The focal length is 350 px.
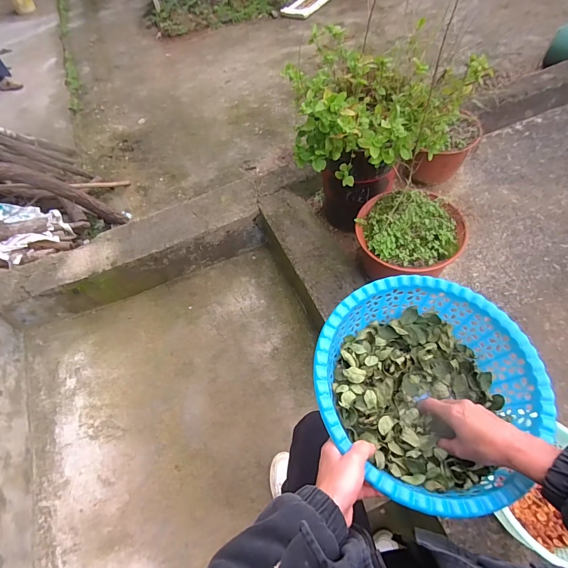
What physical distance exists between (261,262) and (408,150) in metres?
0.810

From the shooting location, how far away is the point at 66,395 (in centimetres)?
130.1

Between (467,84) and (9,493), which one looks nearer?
(467,84)

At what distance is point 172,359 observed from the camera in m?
1.392

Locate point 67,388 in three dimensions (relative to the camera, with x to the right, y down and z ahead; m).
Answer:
(-0.809, 0.391, 1.315)

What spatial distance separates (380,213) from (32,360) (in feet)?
4.656

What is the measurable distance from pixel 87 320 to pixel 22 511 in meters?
0.678

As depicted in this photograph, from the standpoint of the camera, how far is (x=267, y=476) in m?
1.163

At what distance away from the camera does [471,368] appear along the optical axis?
2.022 feet

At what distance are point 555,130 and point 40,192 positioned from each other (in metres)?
2.844

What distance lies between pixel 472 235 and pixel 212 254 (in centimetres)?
105.3

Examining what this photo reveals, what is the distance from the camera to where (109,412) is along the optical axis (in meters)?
1.279

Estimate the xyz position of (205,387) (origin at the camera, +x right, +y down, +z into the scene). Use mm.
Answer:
(-293, 383, 1304)

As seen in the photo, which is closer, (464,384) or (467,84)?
(464,384)

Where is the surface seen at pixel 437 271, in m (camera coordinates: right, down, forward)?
(0.443, -0.037, 1.016)

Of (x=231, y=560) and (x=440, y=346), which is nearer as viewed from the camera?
(x=231, y=560)

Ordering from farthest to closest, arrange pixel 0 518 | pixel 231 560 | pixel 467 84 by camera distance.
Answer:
pixel 0 518, pixel 467 84, pixel 231 560

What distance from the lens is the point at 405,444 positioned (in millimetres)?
533

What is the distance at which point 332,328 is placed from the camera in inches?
22.12

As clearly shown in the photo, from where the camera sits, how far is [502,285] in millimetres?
1242

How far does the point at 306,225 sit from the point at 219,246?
403 mm

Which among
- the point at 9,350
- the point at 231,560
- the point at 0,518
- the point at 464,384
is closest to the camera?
the point at 231,560

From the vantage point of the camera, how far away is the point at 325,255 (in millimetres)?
1259
